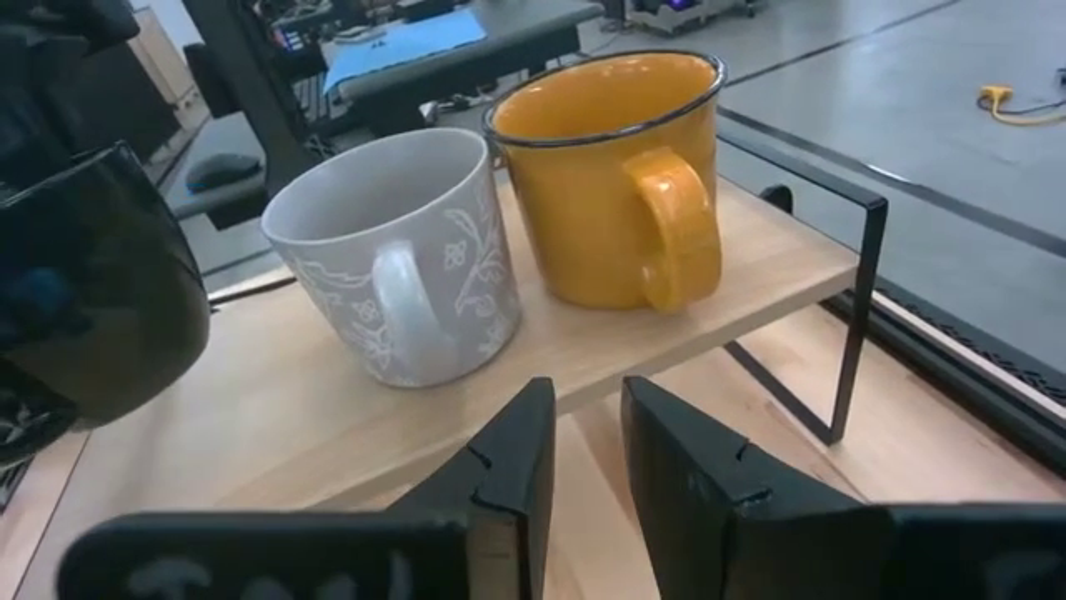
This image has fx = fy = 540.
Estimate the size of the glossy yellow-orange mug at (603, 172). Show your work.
Real size: about 13.4 cm
Endpoints: (600, 307), (606, 57)
Size in pixels = sqrt((606 - 600)^2 + (307 - 57)^2) = 250 px
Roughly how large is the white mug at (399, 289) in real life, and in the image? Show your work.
Real size: about 12.4 cm
Endpoints: (364, 145), (424, 386)
Size in pixels = sqrt((424 - 364)^2 + (386 - 145)^2) = 248 px
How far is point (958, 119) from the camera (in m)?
2.327
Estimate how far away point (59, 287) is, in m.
0.179
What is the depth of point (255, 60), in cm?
43.9
